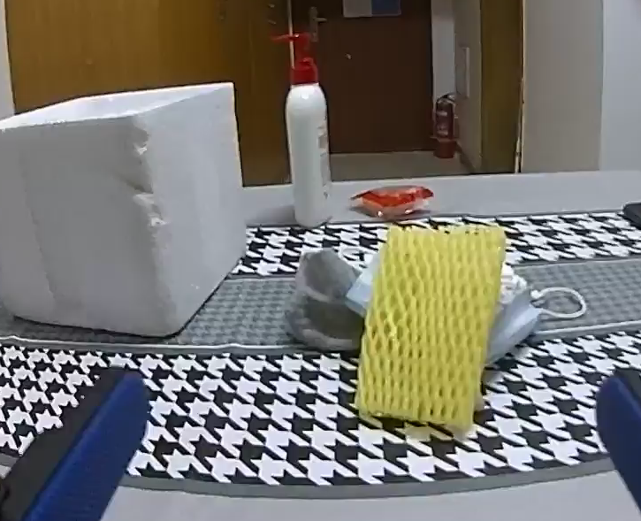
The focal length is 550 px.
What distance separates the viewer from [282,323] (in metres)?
0.393

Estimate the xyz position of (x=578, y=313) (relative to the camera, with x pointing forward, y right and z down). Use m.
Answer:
(0.356, 0.184, 0.041)

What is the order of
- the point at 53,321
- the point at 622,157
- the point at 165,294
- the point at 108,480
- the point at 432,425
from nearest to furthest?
the point at 108,480 → the point at 432,425 → the point at 165,294 → the point at 53,321 → the point at 622,157

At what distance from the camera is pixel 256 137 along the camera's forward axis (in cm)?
278.0

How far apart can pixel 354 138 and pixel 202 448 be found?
12.944 ft

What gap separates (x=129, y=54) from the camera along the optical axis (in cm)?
149.5

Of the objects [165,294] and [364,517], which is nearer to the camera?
[364,517]

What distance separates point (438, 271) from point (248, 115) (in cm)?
244.9

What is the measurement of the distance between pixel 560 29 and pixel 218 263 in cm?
162.4

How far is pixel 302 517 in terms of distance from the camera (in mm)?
227

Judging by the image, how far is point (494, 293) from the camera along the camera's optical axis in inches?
10.93

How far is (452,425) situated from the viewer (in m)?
0.274

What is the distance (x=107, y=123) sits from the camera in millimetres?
318

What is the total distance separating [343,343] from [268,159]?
284.7 centimetres

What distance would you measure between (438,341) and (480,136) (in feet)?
9.594

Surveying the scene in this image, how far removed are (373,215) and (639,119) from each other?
46.51 inches

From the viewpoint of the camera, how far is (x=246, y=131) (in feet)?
8.357

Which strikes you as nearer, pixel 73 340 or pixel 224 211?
pixel 73 340

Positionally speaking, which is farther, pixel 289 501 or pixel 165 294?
pixel 165 294

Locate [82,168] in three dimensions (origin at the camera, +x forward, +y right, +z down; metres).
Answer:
(0.335, -0.160, -0.058)

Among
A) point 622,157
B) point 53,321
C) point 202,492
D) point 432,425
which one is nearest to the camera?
point 202,492

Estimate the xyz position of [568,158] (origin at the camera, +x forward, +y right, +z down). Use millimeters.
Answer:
(1650, 823, -332)

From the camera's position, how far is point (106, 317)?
0.382m
